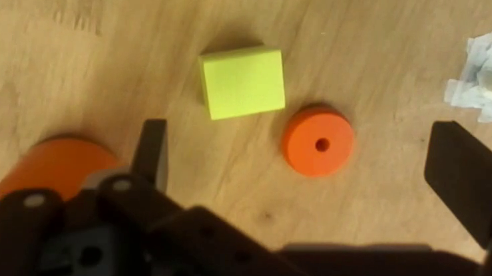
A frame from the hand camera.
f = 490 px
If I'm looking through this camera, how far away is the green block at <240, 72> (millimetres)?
Estimated at 211 millimetres.

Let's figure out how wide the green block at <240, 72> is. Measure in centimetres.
Close to 3.5 centimetres.

